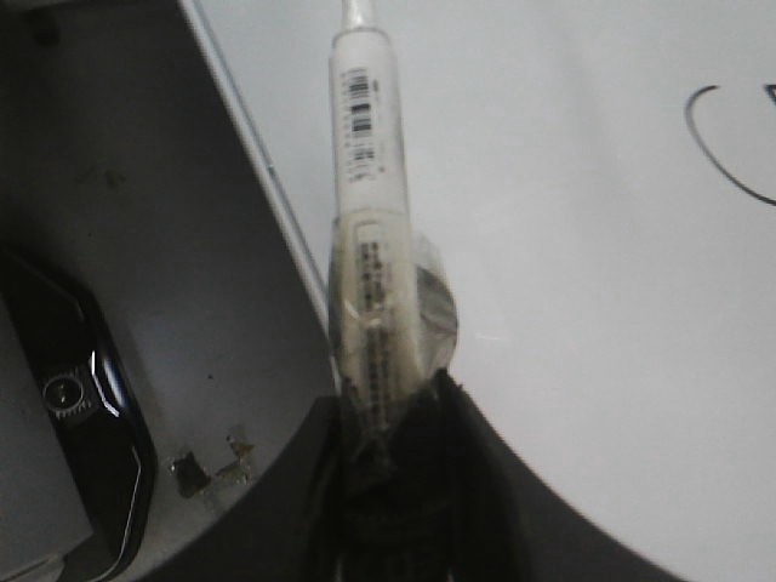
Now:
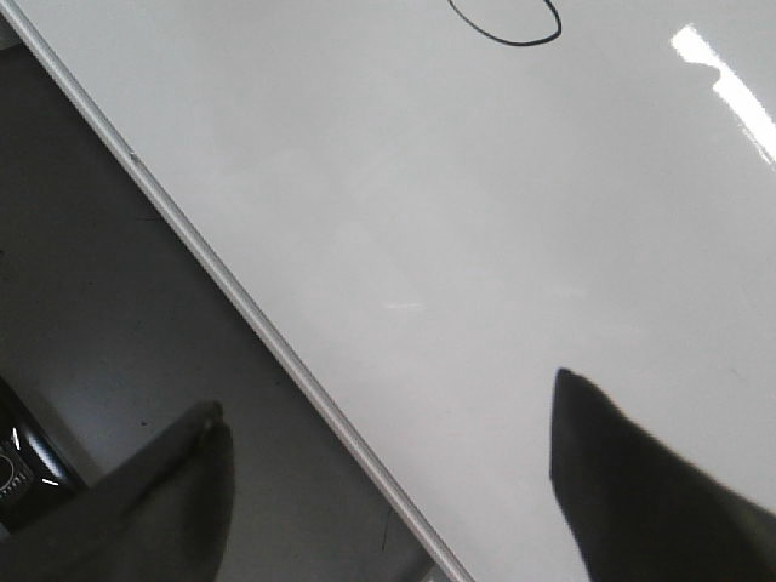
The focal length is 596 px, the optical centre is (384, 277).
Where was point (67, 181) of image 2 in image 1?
[203, 122]
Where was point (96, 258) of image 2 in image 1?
[210, 205]
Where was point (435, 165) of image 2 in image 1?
[609, 298]
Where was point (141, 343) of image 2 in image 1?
[228, 299]
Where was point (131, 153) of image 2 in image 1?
[270, 166]
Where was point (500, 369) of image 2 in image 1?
hidden
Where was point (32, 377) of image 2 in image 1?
[123, 304]
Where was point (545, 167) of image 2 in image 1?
[751, 354]
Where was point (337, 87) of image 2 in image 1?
[519, 173]
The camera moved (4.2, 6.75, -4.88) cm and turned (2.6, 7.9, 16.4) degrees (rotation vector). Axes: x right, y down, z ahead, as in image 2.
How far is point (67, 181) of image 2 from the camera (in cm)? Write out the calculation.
Same point in image 1: (203, 122)
Lens distortion: small
With the camera's turn undone = (203, 122) rotated by (-2.6, -7.9, -16.4) degrees = (77, 214)
Shift in y = 214 - 181 = 33 px
Pixels from centre = 214 - 277 = -63 px
Depth = (focal length × move down - pixels from centre × move ahead) / shift = (596 × 6.75 - (-63) × (-4.88)) / 33 = (4023 - 307.44) / 33 = 3715.56 / 33 = 112.6 cm
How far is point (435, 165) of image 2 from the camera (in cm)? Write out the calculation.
Same point in image 1: (609, 298)
Lens distortion: small
With the camera's turn undone = (609, 298) rotated by (-2.6, -7.9, -16.4) degrees = (521, 273)
Shift in y = 273 - 165 = 108 px
Pixels from centre = 273 - 277 = -4 px
Depth = (focal length × move down - pixels from centre × move ahead) / shift = (596 × 6.75 - (-4) × (-4.88)) / 108 = (4023 - 19.52) / 108 = 4003.48 / 108 = 37.1 cm
